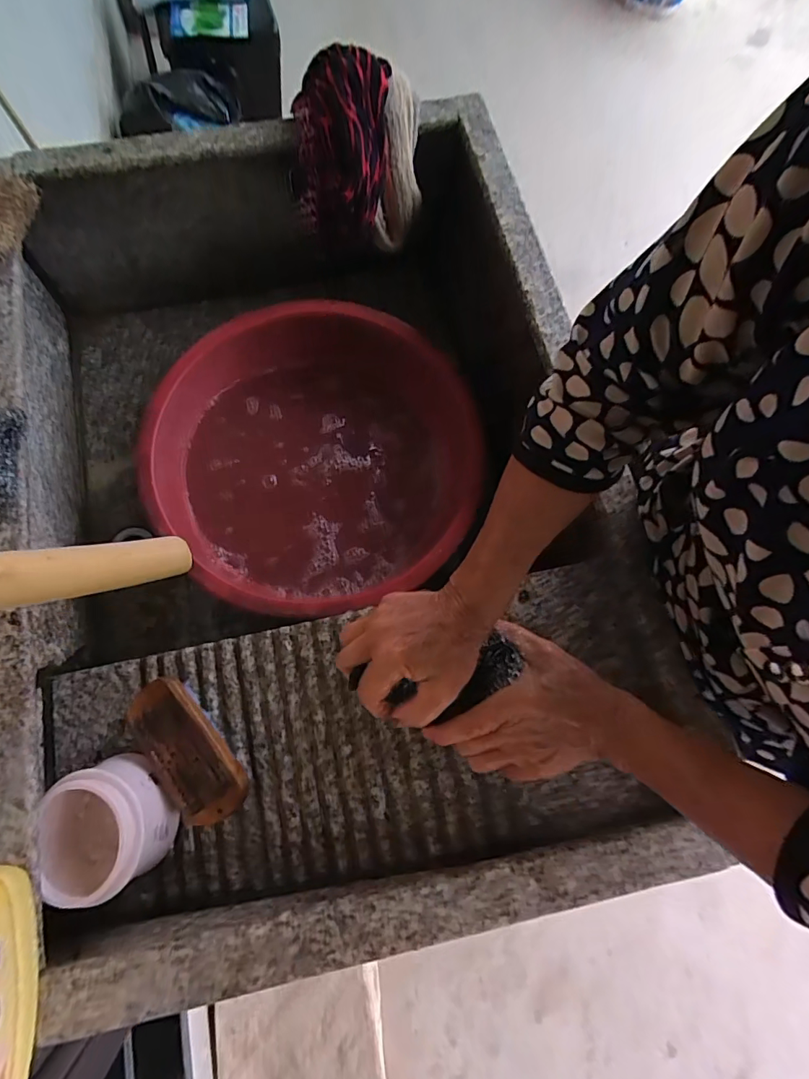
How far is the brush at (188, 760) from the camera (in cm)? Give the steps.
Edge pixels: (141, 689), (228, 817)
Physical size parallel to the image plane ≈ 13.7 cm
Apparent size = √((228 - 141)² + (817 - 689)²) = 155 px
Focal length ≈ 480 px
Distance from the camera = focal length · physical size / apparent size = 480 · 13.7 / 155 = 42.4 cm
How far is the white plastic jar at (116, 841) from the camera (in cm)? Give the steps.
Edge pixels: (107, 758), (107, 901)
Physical size parallel to the image plane ≈ 11.8 cm
Apparent size = 901 - 758 = 143 px
Distance from the camera = focal length · physical size / apparent size = 480 · 11.8 / 143 = 39.6 cm
